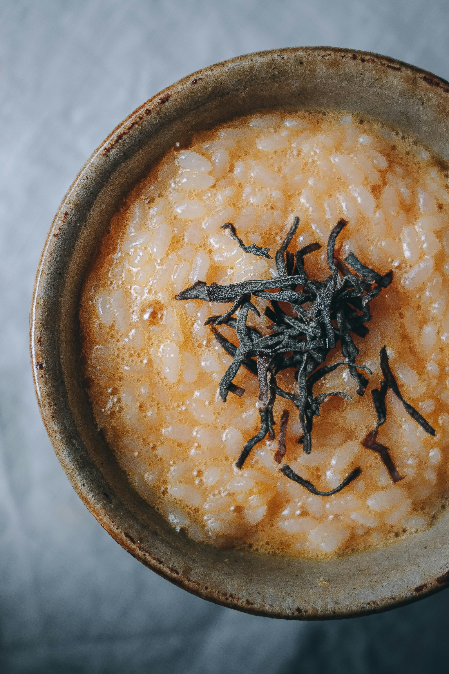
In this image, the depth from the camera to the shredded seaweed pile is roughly 11.9 centimeters.
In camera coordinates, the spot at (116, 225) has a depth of 13.0 centimeters.
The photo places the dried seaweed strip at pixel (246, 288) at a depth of 11.8 centimeters.
